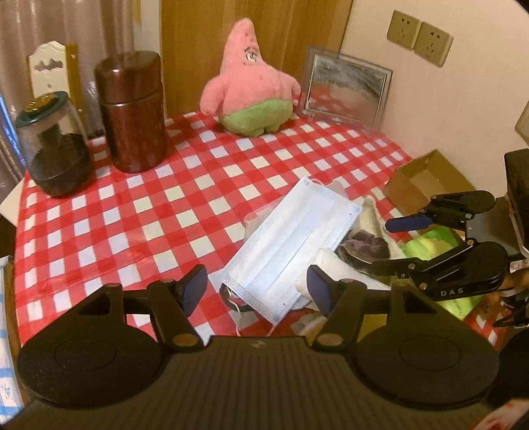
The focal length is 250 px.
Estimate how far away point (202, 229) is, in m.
0.347
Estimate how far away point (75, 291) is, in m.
0.250
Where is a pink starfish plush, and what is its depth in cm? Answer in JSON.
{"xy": [251, 86], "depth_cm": 40.8}
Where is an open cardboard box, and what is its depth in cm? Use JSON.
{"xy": [427, 182], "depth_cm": 47.6}
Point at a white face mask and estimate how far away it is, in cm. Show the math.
Pixel: (291, 245)
Opposite edges: (246, 302), (335, 192)
Apparent size = √((335 − 246)² + (302 − 192)²) = 141 px
True size ≈ 17.5 cm
Depth = focal length × true size / apparent size = 250 × 17.5 / 141 = 31.0 cm
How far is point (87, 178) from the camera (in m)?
0.364
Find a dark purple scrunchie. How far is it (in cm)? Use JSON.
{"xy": [364, 246], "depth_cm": 24.8}
